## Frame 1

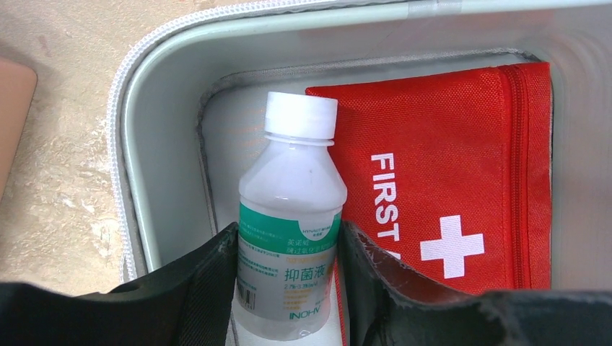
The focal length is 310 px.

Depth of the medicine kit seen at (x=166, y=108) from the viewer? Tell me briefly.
The camera is 5.0 inches from the medicine kit seen at (x=166, y=108).
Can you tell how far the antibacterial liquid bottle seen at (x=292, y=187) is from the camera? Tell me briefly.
It's 4.7 inches away.
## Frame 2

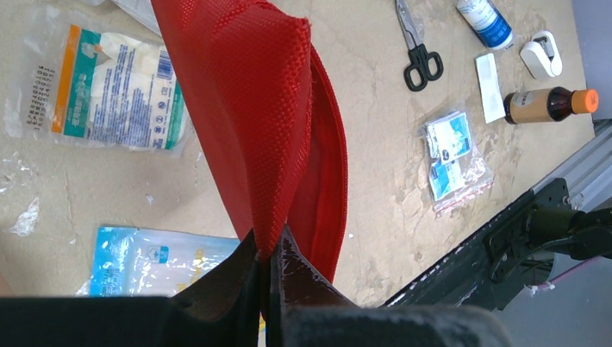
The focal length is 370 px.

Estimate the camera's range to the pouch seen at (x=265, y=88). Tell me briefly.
Roughly 3.2 inches from the viewpoint.
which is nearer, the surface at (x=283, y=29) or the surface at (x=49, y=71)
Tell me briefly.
The surface at (x=283, y=29) is closer to the camera.
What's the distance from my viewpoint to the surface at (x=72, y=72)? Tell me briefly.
The surface at (x=72, y=72) sits about 10.4 inches away.
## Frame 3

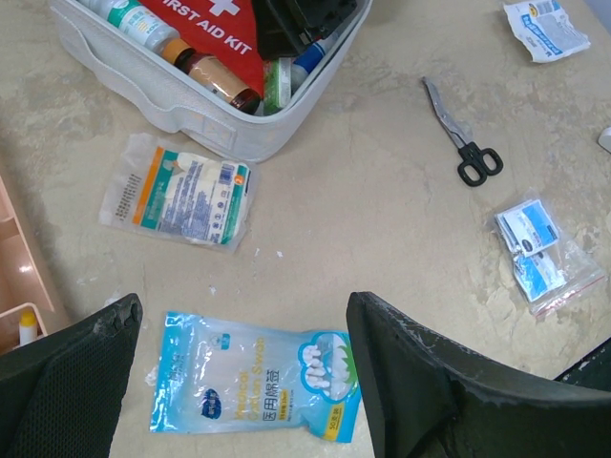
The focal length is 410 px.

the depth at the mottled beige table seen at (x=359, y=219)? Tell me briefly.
Somewhere near 16.7 inches.
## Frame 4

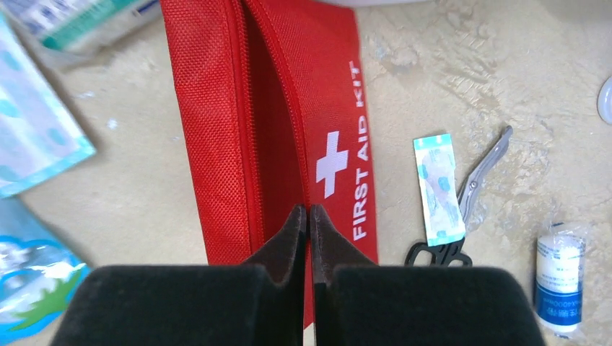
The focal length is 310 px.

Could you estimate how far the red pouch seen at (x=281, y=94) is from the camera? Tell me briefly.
I'd estimate 5.6 inches.
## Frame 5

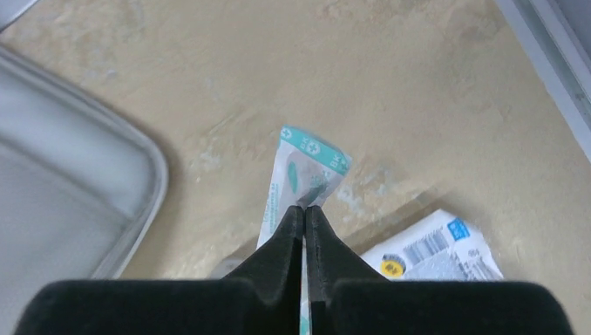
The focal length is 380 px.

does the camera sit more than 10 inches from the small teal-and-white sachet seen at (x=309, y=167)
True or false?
False
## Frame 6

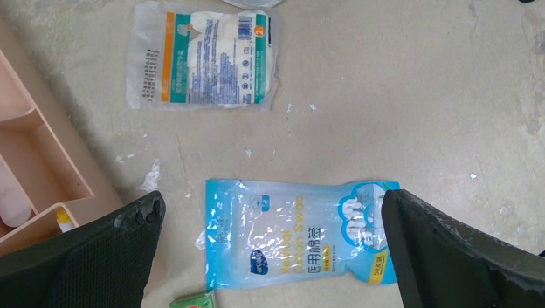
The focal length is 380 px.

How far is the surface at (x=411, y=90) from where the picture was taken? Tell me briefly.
Approximately 13.5 inches.
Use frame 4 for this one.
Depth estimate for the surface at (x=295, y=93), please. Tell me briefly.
Close to 5.6 inches.
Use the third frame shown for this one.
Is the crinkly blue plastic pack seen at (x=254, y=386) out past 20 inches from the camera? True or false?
False
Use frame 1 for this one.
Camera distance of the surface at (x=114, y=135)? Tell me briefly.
About 4.0 inches from the camera.
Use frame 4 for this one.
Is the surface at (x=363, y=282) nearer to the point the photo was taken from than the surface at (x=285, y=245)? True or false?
True
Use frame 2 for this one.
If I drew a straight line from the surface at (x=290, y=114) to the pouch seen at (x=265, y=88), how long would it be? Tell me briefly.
About 0.3 inches.
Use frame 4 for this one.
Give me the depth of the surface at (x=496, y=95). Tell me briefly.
9.8 inches from the camera.
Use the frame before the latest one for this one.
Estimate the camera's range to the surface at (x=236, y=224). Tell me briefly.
Its depth is about 11.6 inches.
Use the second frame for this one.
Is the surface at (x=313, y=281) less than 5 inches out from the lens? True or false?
True
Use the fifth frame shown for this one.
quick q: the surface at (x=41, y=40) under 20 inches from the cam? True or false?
True
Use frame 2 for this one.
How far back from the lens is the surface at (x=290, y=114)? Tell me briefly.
Its depth is about 3.2 inches.
